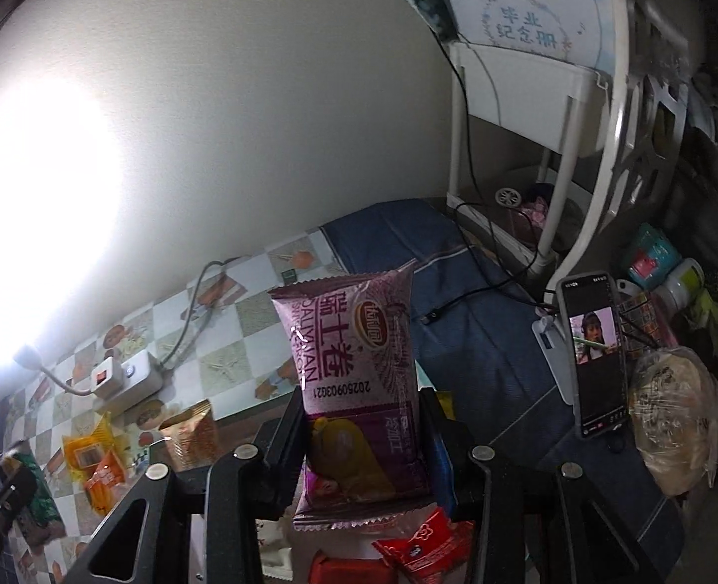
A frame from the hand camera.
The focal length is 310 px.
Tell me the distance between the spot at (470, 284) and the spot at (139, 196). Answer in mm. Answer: 444 mm
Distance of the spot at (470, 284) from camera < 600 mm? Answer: Yes
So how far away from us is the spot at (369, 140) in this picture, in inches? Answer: 16.5 in
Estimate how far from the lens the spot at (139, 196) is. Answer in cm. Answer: 31.2 cm
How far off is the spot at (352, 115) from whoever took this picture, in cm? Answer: 38.2 cm
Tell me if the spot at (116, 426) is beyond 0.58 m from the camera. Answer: No
